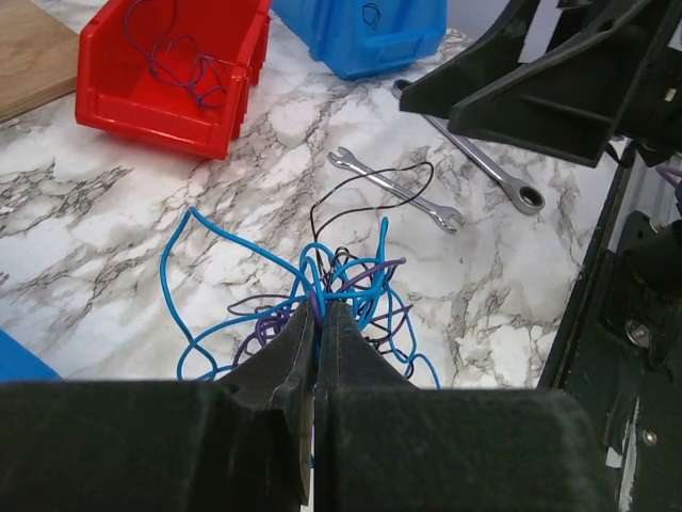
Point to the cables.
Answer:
(346, 272)

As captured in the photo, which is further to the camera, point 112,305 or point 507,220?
point 507,220

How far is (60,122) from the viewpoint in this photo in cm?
35.4

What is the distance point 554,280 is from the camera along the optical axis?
0.410m

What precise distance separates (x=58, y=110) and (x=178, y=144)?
123 mm

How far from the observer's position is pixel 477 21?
653mm

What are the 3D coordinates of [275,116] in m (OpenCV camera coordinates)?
(-0.071, -0.149, 0.431)

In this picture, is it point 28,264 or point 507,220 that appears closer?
point 28,264

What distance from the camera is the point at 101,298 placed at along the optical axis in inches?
11.16

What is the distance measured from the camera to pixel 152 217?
1.078 feet

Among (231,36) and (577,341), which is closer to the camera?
(577,341)

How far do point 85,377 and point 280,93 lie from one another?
335mm

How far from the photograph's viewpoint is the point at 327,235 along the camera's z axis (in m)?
0.365

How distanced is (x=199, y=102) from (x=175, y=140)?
0.090m

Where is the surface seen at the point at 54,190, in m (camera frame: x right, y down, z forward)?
(-0.223, -0.054, 0.318)

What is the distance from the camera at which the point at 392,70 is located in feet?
1.762

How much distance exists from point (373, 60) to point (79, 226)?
0.350 meters

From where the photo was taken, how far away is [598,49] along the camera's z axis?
203mm
